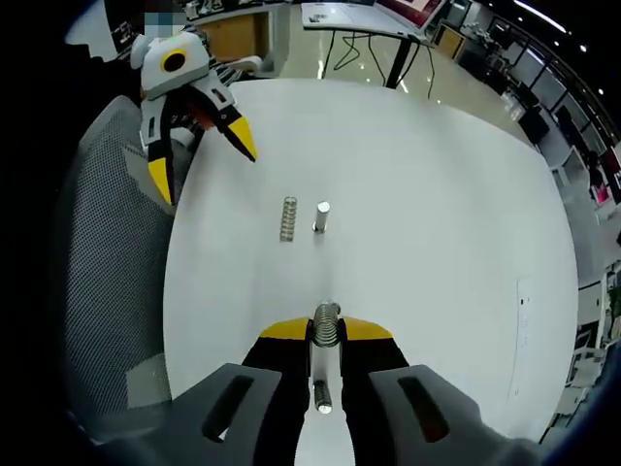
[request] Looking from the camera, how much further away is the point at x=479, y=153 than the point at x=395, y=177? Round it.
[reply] 0.05 metres
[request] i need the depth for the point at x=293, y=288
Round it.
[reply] 0.22 metres
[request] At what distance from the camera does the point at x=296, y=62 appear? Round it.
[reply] 1.68 metres
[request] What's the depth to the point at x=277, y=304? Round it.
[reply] 0.21 metres
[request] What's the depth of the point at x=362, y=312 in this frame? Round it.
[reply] 0.21 metres
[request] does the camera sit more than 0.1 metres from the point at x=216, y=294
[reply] Yes
